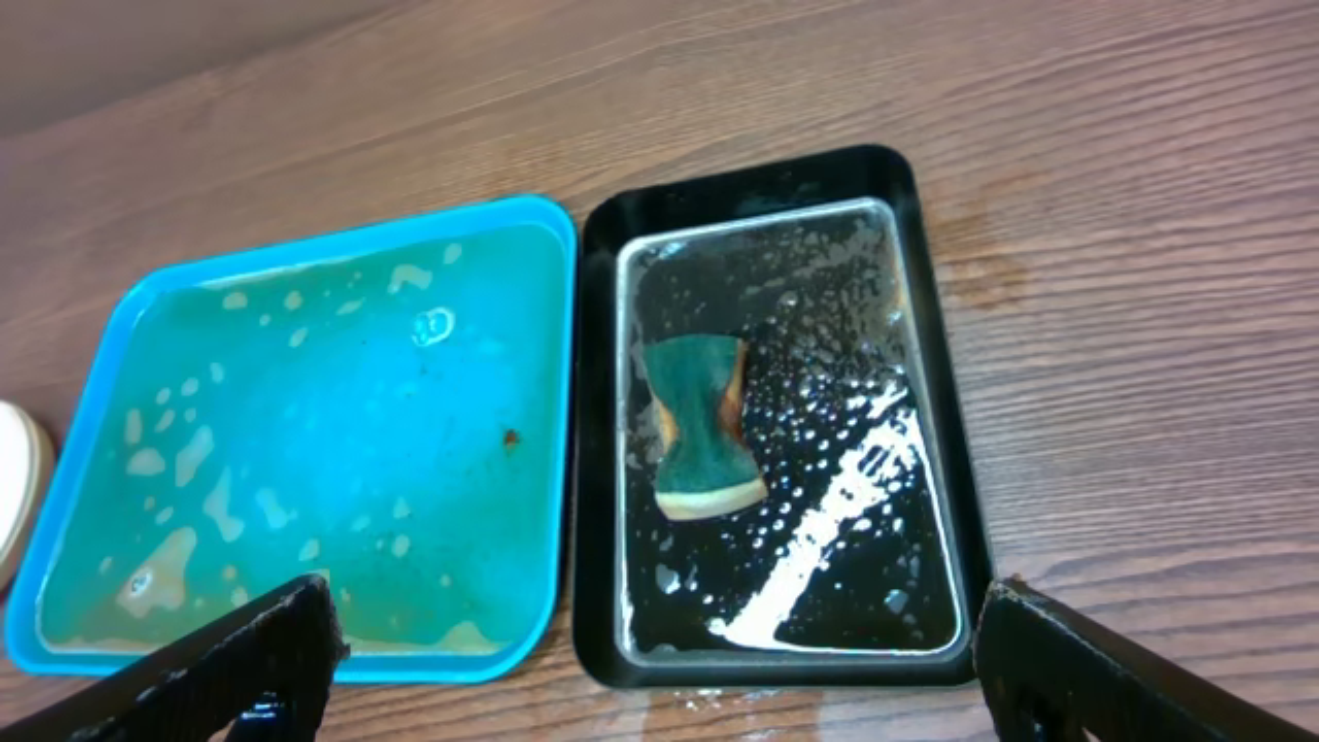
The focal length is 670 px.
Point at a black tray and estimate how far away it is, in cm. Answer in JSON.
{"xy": [734, 209], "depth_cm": 40.3}
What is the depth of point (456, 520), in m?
0.391
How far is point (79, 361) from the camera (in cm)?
55.6
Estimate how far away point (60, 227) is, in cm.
64.3
